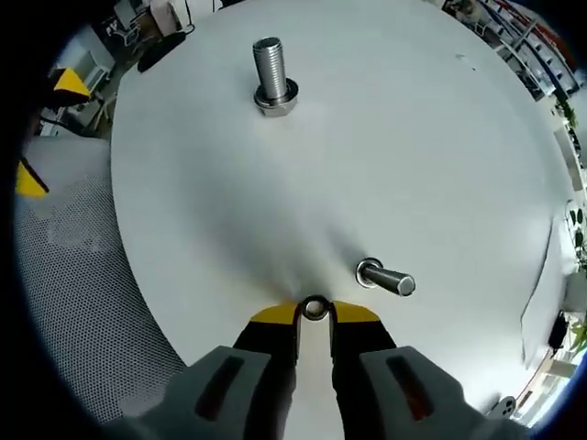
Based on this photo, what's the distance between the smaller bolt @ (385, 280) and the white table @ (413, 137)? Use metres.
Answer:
0.133 metres
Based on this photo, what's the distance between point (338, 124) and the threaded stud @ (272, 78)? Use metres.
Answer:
0.066 metres
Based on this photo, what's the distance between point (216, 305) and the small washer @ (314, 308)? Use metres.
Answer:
0.072 metres
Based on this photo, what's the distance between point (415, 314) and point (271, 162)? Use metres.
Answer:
0.162 metres
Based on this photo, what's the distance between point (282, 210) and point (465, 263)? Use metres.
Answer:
0.164 metres
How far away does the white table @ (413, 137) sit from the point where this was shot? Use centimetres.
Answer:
14.5 centimetres
